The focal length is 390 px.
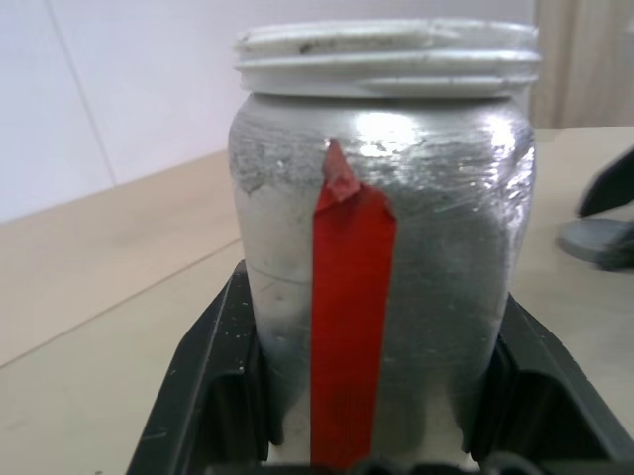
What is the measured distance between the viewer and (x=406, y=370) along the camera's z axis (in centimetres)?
5.7

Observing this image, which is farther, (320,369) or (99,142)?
(99,142)

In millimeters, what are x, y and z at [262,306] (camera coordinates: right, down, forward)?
(-8, 10, 61)

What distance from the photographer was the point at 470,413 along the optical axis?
6.5cm

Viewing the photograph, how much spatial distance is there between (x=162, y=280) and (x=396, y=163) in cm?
28.7

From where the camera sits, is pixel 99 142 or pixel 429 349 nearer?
pixel 429 349

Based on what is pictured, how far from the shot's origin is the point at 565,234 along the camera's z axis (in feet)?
0.890

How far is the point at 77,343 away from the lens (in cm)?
24.1

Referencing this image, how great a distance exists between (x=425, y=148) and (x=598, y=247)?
0.254 metres

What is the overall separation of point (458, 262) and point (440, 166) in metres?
0.014

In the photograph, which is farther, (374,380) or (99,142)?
(99,142)

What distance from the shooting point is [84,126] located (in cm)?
55.7

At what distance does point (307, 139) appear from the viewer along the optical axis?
0.181 ft

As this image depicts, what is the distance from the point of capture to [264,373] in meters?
0.066

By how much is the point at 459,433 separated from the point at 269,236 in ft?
0.152

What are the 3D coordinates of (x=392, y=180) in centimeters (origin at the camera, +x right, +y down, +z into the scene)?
(1.0, -0.8, 5.4)

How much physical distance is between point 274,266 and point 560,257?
0.263 metres

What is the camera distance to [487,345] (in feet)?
0.198

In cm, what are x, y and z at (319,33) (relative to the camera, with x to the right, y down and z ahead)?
(0.0, -2.8, 5.2)

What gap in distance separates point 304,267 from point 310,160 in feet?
0.049

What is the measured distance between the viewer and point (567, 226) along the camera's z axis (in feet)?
0.923
